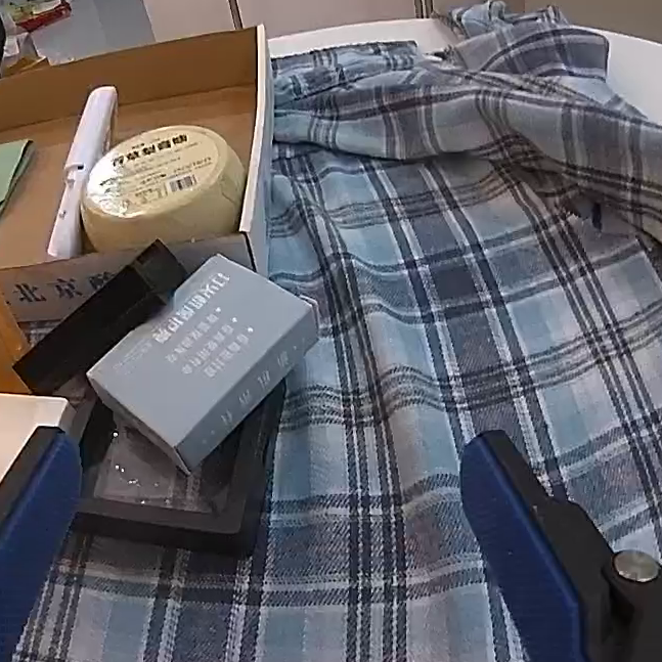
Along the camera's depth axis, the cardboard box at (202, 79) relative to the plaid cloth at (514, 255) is farther.
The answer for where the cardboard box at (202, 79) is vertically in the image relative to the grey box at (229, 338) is up.
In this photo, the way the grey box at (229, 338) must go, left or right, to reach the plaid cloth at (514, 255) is right.
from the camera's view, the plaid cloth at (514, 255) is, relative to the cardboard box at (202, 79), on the right.
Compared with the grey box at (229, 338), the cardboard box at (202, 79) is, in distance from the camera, farther.
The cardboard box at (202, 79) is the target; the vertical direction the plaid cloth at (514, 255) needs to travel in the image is up.
